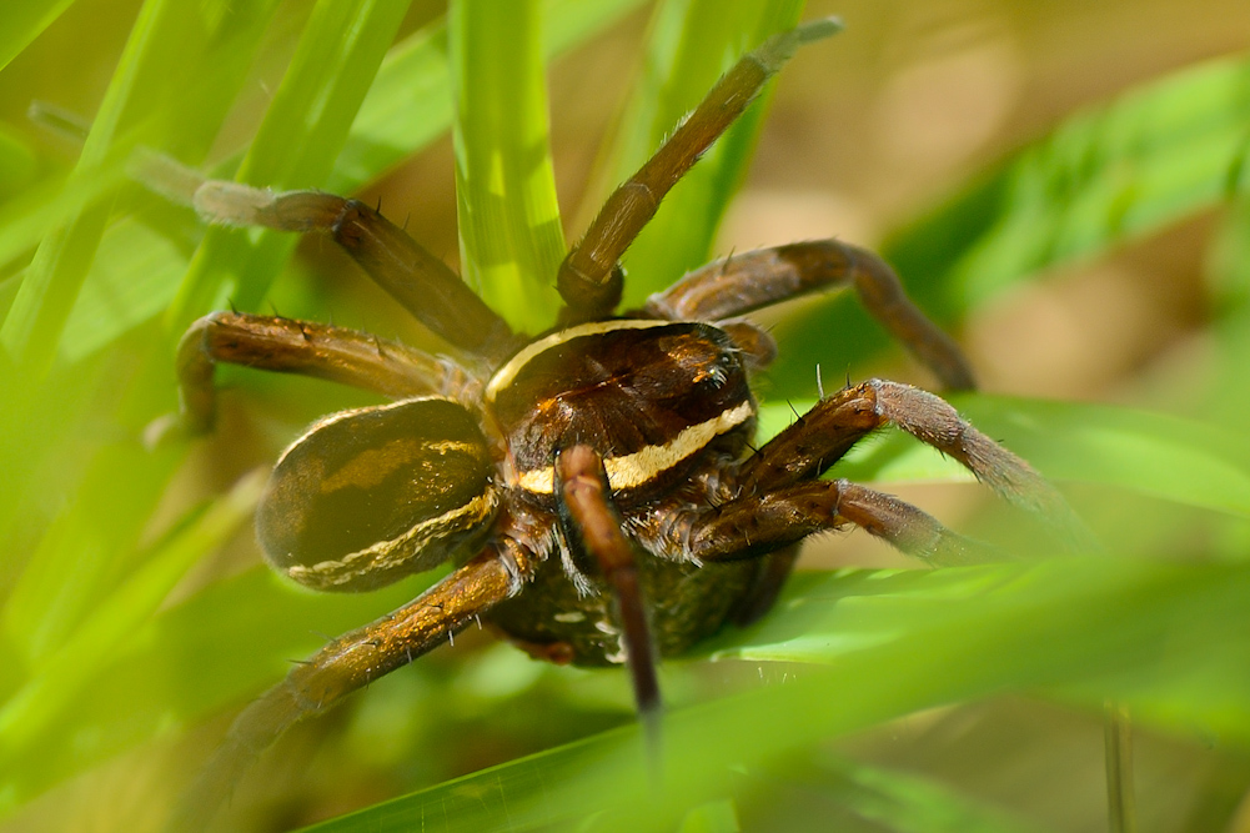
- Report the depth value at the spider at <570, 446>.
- roughly 0.042 meters
